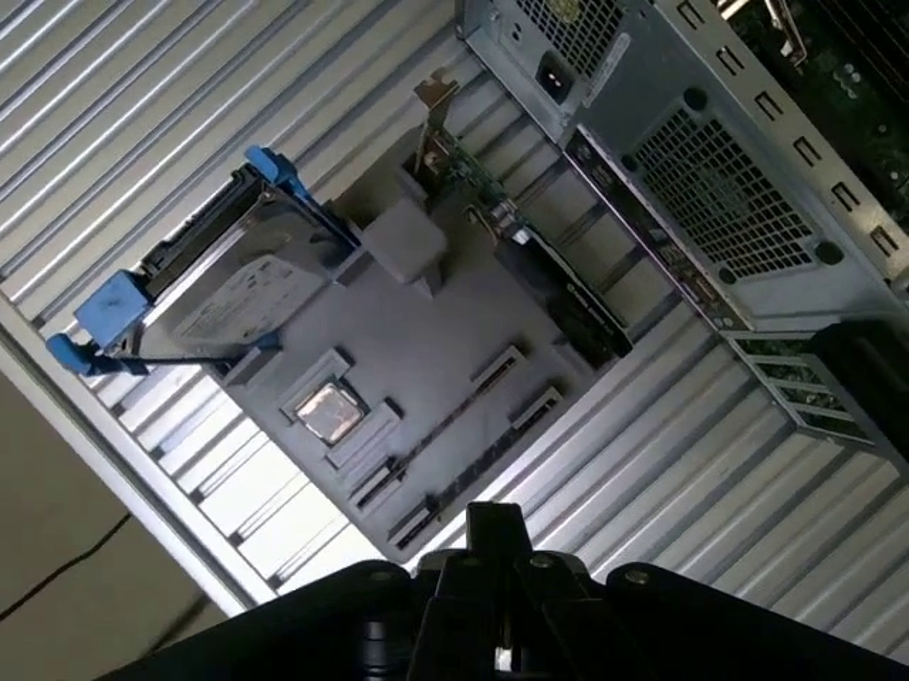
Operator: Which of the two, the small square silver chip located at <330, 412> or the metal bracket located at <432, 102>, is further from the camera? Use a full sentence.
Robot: Of the small square silver chip located at <330, 412> and the metal bracket located at <432, 102>, the camera is farther from the small square silver chip.
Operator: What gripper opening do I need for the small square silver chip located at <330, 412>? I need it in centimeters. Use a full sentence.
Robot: A grasp on the small square silver chip located at <330, 412> requires a jaw opening of about 3.4 cm.
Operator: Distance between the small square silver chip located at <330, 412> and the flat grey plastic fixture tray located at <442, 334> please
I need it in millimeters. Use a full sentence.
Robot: Going straight from the small square silver chip located at <330, 412> to the flat grey plastic fixture tray located at <442, 334> covers 89 mm.
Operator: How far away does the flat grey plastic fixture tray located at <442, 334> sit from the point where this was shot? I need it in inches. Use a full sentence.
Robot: Along the camera's viewing axis, the flat grey plastic fixture tray located at <442, 334> is 14.5 in out.
